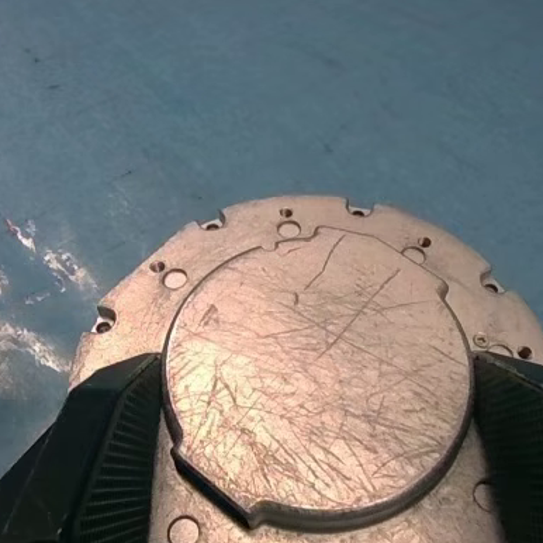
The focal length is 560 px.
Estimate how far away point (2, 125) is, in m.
0.193
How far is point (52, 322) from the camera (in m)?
0.155
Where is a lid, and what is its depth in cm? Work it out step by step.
Location: (317, 380)
Edge pixels: (170, 408), (467, 354)
Span in pixels = √((467 - 170)² + (408 - 354)²) = 302 px
Actual span ≈ 5.4 cm
Distance from the camera = focal length × actual span / span in pixels = 560 × 5.4 / 302 = 10.0 cm
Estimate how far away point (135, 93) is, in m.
0.211
